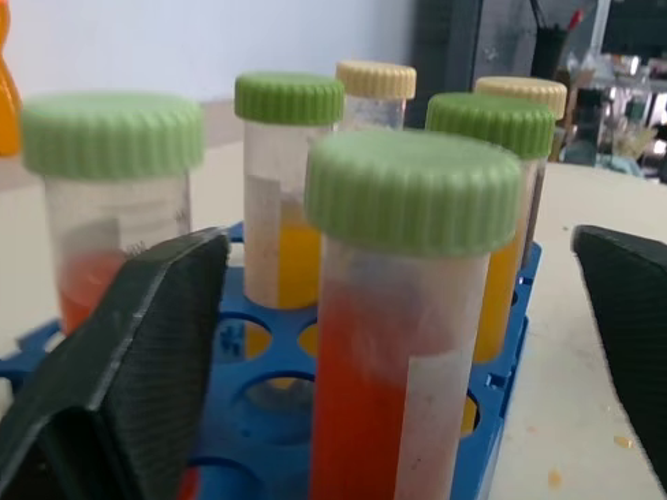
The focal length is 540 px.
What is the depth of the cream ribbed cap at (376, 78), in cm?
19.5
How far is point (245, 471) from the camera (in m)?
0.109
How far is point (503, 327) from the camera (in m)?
0.157
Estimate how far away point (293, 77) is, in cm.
16.0
